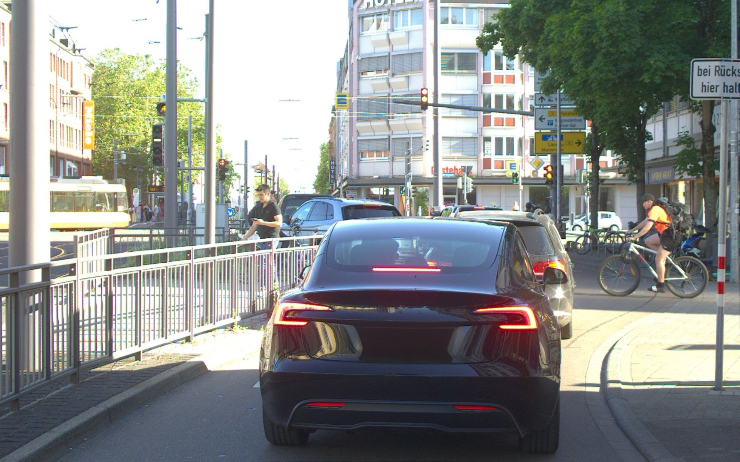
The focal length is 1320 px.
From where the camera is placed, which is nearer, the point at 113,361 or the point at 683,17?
the point at 113,361

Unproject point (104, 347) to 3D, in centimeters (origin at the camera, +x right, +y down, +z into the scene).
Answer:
(-208, 95, 1044)

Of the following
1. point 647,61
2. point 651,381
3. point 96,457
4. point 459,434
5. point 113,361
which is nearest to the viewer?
point 459,434

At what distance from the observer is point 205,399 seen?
10239 mm

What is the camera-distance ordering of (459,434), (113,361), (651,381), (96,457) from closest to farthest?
1. (459,434)
2. (96,457)
3. (113,361)
4. (651,381)

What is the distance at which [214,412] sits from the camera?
9643mm

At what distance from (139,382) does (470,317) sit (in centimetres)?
385

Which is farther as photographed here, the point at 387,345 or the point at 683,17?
the point at 683,17

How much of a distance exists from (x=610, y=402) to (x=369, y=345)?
3.64 m

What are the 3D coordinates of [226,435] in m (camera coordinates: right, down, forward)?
(-0.93, 1.37, 8.72)

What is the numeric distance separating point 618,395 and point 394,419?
3.82 m

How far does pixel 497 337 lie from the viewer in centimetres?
737

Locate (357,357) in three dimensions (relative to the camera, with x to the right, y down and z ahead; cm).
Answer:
(-6, 73, 739)

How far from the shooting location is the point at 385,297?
745cm

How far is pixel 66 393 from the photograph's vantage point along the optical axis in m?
9.59

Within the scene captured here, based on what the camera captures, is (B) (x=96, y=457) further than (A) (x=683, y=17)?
No

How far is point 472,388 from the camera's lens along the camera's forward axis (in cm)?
751

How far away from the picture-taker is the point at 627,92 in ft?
104

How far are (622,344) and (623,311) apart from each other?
4.34 metres

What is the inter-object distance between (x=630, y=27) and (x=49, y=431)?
22.3m

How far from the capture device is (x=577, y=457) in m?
8.14

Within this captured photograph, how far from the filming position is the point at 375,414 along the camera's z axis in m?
7.39

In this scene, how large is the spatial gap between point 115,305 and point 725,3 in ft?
74.6
